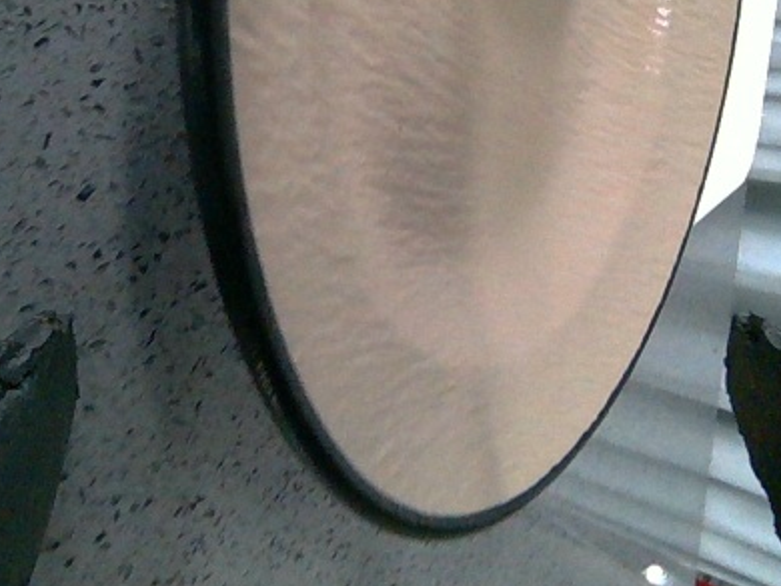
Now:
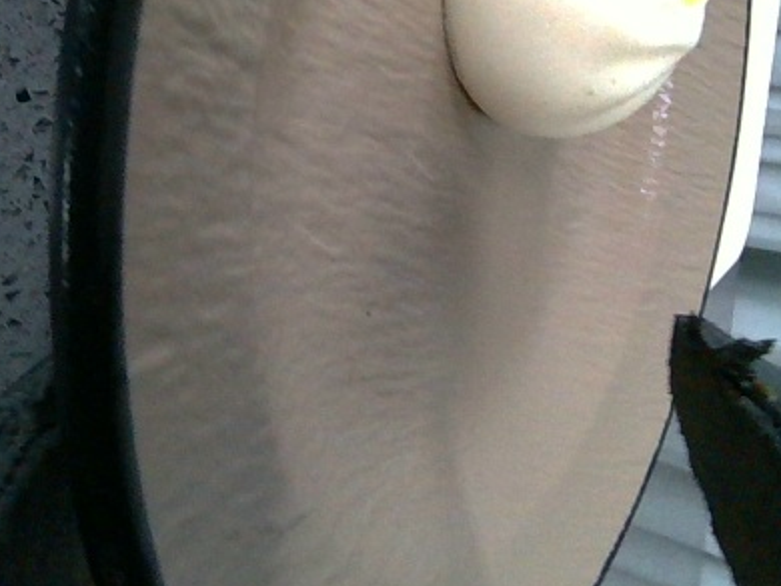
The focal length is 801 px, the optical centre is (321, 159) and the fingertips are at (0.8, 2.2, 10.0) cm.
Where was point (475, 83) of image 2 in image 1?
out of view
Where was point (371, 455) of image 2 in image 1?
[402, 252]
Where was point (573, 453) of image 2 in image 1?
[582, 296]
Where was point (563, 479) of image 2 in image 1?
[573, 316]
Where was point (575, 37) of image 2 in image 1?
out of view
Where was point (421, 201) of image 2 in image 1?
[445, 35]
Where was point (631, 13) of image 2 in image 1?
out of view
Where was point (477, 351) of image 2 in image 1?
[495, 187]
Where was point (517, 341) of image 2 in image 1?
[531, 187]
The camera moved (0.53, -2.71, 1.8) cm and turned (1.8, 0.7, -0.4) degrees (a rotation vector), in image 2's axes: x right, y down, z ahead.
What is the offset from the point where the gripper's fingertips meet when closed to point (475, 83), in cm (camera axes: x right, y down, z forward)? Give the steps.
Same point in image 1: out of view, so can't triangulate
Depth by eye ≈ 14.3 cm
Right of the camera = (x - centre x) * depth / focal length = (475 - 321) * 14.3 / 801 = 2.7 cm
Down from the camera = (y - centre y) * depth / focal length = (83 - 159) * 14.3 / 801 = -1.4 cm
Offset = (right, down, depth) - fingertips = (2.7, -1.4, 14.3) - (0.8, 2.2, 10.0) = (1.9, -3.6, 4.3) cm
If I closed now, would that point be between the fingertips? no
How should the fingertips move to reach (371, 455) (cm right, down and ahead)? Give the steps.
Same point in image 1: (402, 252)
Lens distortion: small
With the camera's turn undone = (402, 252) rotated by (-1.8, -0.7, 0.4) degrees = (392, 278)
Parallax in y = 278 - 455 = -177 px
Pixels from centre = 278 - 159 = 119 px
Depth = (focal length * move down - pixels from centre * move ahead) / parallax = (801 * (-2.71) - 119 * 1.8) / (-177) = (-2170.71 - 214.2) / (-177) = -2384.91 / (-177) = 13.5 cm
Right of the camera = (x - centre x) * depth / focal length = (371 - 321) * 13.5 / 801 = 0.8 cm
Down from the camera = (y - centre y) * depth / focal length = (455 - 159) * 13.5 / 801 = 5.0 cm
Offset = (right, down, depth) - fingertips = (0.8, 5.0, 13.5) - (0.8, 2.2, 10.0) = (0.0, 2.8, 3.5) cm
If I closed now, would that point be between the fingertips? no
